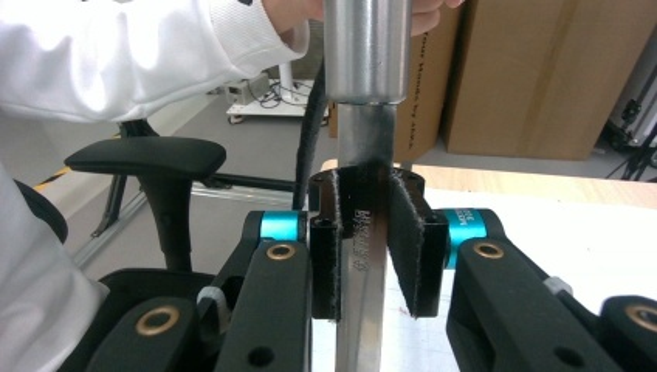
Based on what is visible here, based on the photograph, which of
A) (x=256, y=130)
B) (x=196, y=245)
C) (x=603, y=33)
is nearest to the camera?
(x=196, y=245)

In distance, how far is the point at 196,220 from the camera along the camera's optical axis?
60.43 inches

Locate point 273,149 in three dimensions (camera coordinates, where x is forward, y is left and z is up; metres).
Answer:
(2.055, 0.334, 0.218)

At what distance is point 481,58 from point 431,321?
1.808m

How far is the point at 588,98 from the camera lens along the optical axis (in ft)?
6.053

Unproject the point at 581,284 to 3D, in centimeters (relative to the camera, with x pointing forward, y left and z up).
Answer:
(36.9, -28.0, -10.9)

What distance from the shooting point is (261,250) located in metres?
0.069

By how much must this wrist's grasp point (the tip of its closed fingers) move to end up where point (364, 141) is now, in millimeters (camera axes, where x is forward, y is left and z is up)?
(-21, -1, 18)

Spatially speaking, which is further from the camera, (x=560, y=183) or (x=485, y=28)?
(x=485, y=28)

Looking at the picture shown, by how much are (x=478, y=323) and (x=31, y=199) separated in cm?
69.3

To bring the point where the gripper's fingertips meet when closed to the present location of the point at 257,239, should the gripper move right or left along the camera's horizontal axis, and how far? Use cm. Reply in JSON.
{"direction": "left", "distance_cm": 2.6}

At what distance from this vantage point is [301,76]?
310.3cm

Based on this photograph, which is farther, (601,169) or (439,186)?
(601,169)

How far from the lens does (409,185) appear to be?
3.51 inches

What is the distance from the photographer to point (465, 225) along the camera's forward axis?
0.076 m

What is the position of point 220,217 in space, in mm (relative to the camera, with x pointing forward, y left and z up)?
(1548, 494, -149)

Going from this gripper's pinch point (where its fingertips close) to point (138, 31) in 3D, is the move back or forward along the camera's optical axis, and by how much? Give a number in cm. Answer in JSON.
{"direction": "forward", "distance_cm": 19.1}

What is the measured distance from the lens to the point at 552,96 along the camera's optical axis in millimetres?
1860

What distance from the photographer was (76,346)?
416mm

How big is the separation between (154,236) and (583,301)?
5.109 feet

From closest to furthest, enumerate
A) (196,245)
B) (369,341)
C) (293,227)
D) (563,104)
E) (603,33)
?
(293,227)
(369,341)
(196,245)
(603,33)
(563,104)

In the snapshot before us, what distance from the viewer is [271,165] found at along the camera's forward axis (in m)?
1.906

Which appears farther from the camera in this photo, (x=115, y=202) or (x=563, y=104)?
(x=563, y=104)

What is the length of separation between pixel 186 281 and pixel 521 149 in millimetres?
2083

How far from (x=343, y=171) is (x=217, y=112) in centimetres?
267.2

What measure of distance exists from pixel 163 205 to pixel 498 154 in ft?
6.701

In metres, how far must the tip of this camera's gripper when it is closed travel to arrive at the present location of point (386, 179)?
0.021
